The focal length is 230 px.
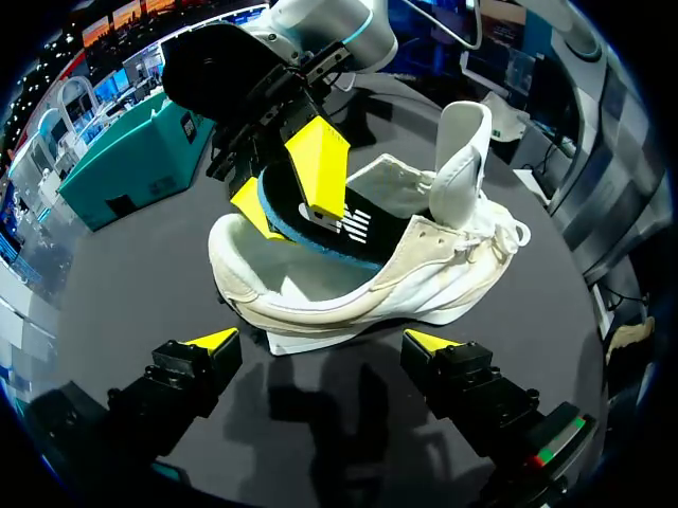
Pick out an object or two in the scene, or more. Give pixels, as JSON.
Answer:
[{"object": "insole", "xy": [350, 227]}]

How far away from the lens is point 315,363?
17.4 cm

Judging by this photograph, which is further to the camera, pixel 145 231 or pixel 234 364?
pixel 145 231

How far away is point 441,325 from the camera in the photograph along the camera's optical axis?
18.6 cm

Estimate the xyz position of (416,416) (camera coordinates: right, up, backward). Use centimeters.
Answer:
(7.2, -13.9, -14.4)

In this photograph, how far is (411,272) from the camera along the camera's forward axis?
118mm

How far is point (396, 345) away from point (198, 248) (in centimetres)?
24.5

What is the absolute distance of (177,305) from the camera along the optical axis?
20.1 cm

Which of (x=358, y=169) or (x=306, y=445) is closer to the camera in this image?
(x=306, y=445)

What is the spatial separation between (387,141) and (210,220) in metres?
0.311

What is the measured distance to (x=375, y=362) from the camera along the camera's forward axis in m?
0.173

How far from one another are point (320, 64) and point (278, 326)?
16.7 centimetres

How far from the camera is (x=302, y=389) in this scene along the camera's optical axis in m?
0.162

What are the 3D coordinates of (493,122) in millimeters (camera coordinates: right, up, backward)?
(1395, 1137, -1311)

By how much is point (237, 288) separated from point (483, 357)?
0.116m

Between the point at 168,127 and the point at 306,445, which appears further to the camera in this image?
the point at 168,127

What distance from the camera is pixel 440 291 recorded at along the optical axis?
0.142 meters

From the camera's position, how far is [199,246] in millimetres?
242
